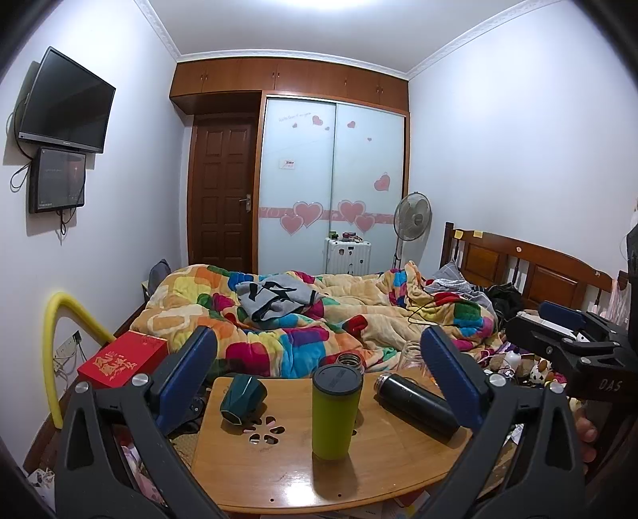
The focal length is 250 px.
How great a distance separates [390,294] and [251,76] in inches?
92.19

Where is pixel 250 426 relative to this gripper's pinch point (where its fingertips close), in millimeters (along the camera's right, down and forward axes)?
(-128, 276, 231)

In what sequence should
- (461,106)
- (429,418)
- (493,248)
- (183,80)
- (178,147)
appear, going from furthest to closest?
1. (178,147)
2. (183,80)
3. (461,106)
4. (493,248)
5. (429,418)

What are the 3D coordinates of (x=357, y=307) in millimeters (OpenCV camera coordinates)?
(165, 214, 1031)

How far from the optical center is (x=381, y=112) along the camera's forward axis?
7.279 ft

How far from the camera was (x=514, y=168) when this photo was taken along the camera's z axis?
108.0cm

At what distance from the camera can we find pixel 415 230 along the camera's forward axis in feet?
6.530

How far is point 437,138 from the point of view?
1855 mm

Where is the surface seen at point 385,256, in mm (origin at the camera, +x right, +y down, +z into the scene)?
(713, -18, 2572)

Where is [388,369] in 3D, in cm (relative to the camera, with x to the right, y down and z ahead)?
(22.7, 36.6, 72.7)

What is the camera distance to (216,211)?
2.757 metres

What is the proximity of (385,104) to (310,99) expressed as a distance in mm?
808

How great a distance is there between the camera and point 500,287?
3.348 ft

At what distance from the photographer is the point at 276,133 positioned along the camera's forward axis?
2.128 meters

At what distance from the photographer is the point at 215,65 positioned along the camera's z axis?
176.0cm

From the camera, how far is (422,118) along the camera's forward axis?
2.031m

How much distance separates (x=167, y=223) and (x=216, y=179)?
2.621 ft

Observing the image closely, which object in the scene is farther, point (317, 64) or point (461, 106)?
point (317, 64)

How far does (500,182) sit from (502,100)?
0.594 m

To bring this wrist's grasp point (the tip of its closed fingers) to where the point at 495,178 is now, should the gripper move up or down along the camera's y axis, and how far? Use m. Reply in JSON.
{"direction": "up", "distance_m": 0.559}

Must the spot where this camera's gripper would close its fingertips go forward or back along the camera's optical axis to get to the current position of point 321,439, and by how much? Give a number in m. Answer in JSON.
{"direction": "forward", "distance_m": 0.150}

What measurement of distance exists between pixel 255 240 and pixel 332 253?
79.7cm

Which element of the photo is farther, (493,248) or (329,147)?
(329,147)

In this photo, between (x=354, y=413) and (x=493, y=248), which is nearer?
(x=354, y=413)

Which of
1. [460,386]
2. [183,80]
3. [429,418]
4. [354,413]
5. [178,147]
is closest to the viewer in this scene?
[460,386]

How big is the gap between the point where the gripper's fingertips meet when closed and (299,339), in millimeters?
656

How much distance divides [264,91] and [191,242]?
6.455 ft
